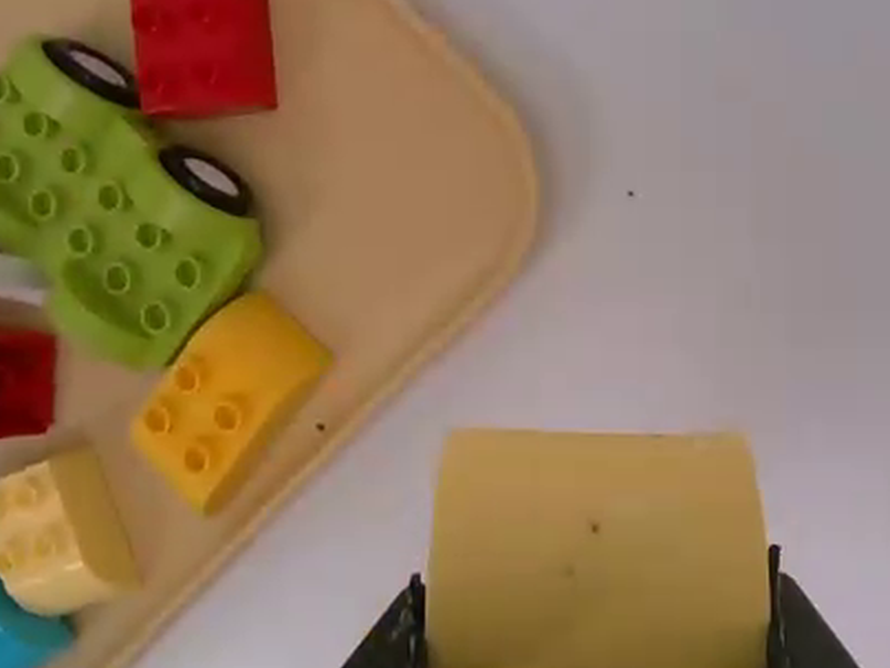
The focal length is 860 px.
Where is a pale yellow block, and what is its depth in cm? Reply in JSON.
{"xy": [595, 567], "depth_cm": 7.9}
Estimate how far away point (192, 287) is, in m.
0.235
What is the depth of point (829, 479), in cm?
22.4
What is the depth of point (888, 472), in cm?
22.0
